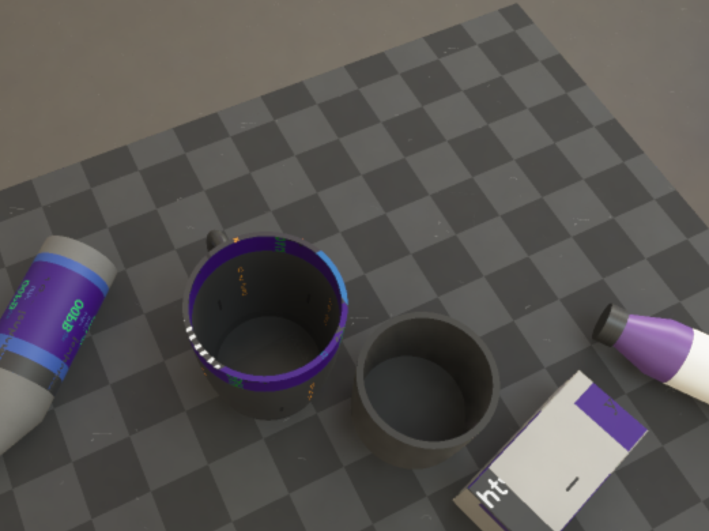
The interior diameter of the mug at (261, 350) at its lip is 0.093 m.
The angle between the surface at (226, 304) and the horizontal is 85°.
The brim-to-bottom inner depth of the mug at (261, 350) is 0.109 m.
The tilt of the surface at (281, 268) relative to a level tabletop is 88°.
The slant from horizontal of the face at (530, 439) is 0°.
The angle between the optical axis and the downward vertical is 28°.
